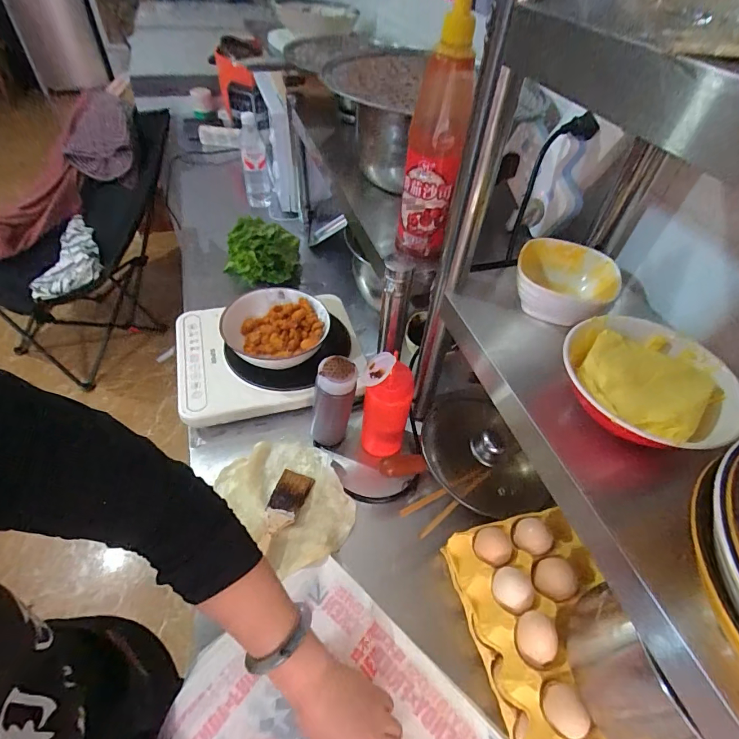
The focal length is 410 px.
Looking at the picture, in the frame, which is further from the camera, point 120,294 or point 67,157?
point 120,294

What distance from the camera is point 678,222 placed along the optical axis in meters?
0.465

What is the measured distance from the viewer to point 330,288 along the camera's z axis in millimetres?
926

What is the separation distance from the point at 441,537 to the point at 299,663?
256mm

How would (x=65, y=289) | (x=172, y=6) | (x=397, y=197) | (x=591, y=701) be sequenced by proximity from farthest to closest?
(x=172, y=6) > (x=65, y=289) > (x=397, y=197) > (x=591, y=701)

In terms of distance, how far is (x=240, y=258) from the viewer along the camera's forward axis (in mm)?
885

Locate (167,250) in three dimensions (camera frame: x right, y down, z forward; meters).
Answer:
(-0.939, -0.554, 1.905)

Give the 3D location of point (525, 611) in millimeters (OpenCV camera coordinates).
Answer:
(161, 249, 421)

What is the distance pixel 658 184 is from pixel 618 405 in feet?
0.968

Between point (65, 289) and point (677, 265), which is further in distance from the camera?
point (65, 289)

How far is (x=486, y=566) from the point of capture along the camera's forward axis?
17.81 inches

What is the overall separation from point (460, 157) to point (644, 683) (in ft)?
1.686

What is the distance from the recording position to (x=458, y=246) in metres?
0.468

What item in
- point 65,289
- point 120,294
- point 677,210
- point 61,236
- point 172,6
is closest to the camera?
point 677,210

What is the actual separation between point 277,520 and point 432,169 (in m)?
0.468

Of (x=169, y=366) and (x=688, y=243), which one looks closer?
(x=688, y=243)

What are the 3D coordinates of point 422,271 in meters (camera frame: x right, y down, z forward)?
(0.067, -0.123, 0.515)

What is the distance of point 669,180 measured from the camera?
459 mm

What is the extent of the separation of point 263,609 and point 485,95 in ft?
1.610

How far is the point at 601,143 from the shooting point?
49.3cm

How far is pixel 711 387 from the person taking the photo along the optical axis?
347mm

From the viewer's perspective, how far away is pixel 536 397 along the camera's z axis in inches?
19.41

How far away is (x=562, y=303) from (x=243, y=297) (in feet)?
1.675
